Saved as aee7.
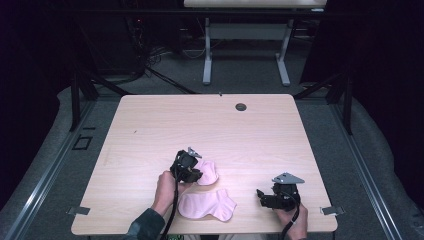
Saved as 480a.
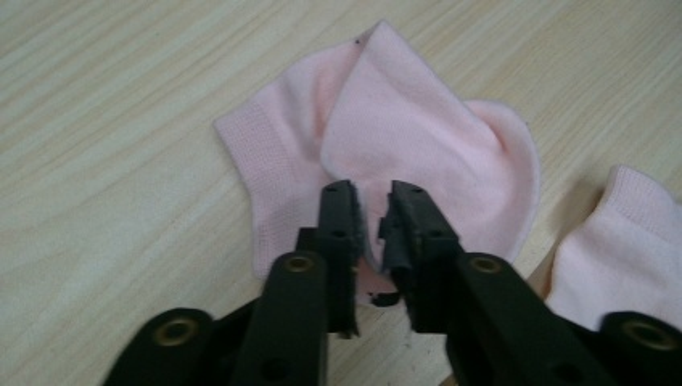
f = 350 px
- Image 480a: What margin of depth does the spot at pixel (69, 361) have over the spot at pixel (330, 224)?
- 3.3 cm
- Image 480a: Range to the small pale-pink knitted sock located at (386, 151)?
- 10.7 cm
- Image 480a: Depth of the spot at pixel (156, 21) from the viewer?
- 14.3 cm
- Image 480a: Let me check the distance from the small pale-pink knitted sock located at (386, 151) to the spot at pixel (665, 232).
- 10.9 cm
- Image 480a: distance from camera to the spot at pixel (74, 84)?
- 13.4 cm
